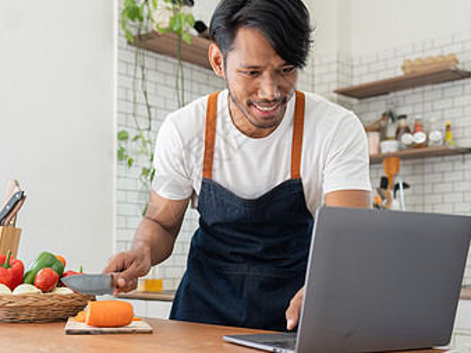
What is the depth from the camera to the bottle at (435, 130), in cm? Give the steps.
Edge pixels: (435, 117), (434, 146)
True size across the line of sight ≈ 18.4 cm
Apparent size = √((435 − 434)² + (146 − 117)²) = 29 px
Focal length ≈ 690 px
Distance = focal length × true size ÷ apparent size = 690 × 18.4 ÷ 29 = 437.8 cm
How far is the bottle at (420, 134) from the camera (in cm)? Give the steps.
Edge pixels: (418, 116), (420, 147)
True size across the line of sight ≈ 19.9 cm
Apparent size = √((420 − 418)² + (147 − 116)²) = 31 px
Distance = focal length × true size ÷ apparent size = 690 × 19.9 ÷ 31 = 442.9 cm
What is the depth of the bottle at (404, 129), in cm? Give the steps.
Edge pixels: (400, 114), (405, 147)
True size across the line of sight ≈ 22.1 cm
Apparent size = √((405 − 400)² + (147 − 114)²) = 33 px
Distance = focal length × true size ÷ apparent size = 690 × 22.1 ÷ 33 = 462.1 cm
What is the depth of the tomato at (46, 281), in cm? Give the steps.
Edge pixels: (34, 280), (59, 280)
True size across the line of sight ≈ 6.4 cm
Apparent size = 59 − 34 = 25 px
Distance = focal length × true size ÷ apparent size = 690 × 6.4 ÷ 25 = 176.6 cm
